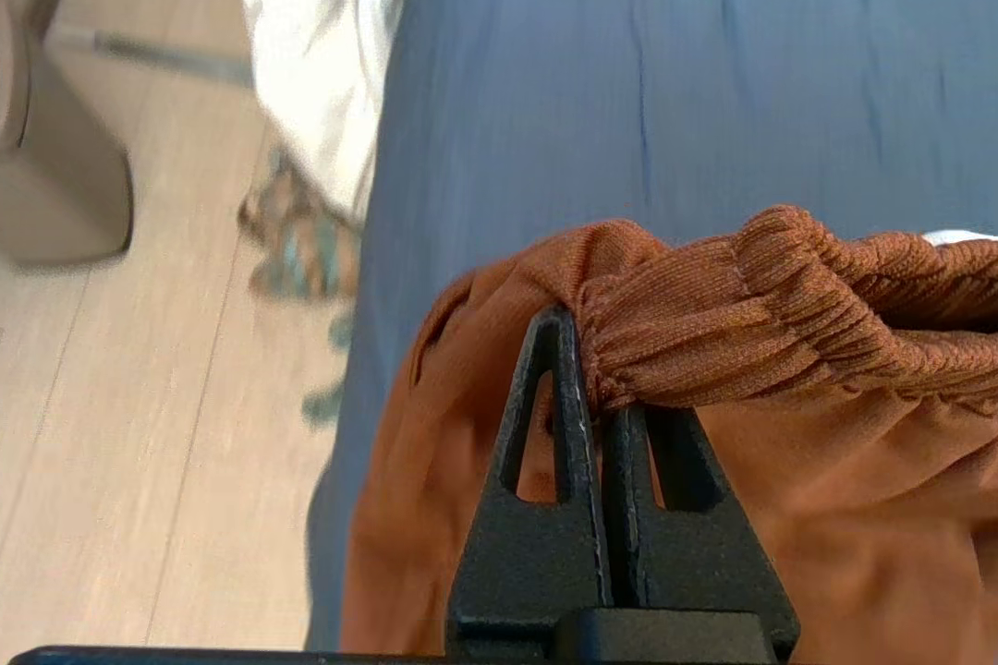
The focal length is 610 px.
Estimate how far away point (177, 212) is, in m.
1.001
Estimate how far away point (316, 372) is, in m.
0.958
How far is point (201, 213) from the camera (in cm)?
100.6
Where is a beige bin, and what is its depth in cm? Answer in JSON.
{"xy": [36, 167], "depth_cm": 75.0}
